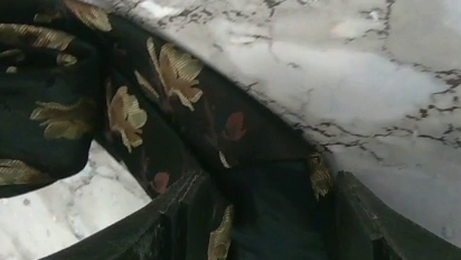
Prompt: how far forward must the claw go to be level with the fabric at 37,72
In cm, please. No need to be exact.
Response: 4 cm

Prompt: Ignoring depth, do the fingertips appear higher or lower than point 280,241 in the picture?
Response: Higher

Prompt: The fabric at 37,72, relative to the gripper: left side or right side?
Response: Left

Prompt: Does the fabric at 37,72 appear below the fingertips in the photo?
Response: No

